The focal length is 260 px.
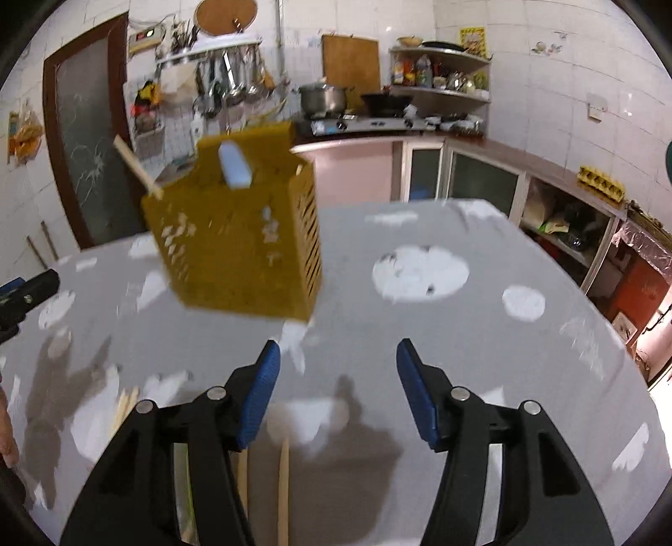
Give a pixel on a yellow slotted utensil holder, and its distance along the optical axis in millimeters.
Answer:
(239, 248), 194 millimeters

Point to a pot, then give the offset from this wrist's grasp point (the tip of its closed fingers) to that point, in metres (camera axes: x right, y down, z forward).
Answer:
(323,100), offset (-0.066, -0.889, 0.922)

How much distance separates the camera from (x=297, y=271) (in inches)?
7.92

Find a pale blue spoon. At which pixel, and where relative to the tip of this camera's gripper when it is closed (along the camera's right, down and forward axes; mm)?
(235, 167), offset (-94, -135, 81)

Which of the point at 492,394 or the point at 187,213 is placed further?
the point at 187,213

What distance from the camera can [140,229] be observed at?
129.3 cm

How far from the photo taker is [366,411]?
16.2 cm

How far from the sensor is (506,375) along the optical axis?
16.7cm

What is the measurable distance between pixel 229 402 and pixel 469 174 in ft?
5.019

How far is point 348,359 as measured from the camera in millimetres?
198

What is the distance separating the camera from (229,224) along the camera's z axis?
182 mm

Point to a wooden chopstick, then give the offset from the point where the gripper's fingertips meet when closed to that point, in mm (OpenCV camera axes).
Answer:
(137, 167), offset (-190, -138, 45)

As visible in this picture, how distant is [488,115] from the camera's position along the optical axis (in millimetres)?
1378

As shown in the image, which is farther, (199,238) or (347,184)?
(347,184)

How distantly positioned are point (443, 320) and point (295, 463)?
6.77 inches

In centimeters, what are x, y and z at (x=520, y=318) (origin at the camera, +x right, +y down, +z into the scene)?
(18.5, 4.4, 21.1)

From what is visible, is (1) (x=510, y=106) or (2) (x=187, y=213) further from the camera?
(1) (x=510, y=106)

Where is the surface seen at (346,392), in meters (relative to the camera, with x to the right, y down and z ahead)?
(0.007, 0.085, 0.175)

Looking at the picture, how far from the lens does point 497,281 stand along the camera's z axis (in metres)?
0.258

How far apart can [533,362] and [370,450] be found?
15.9cm

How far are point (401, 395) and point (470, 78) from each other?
203.5cm
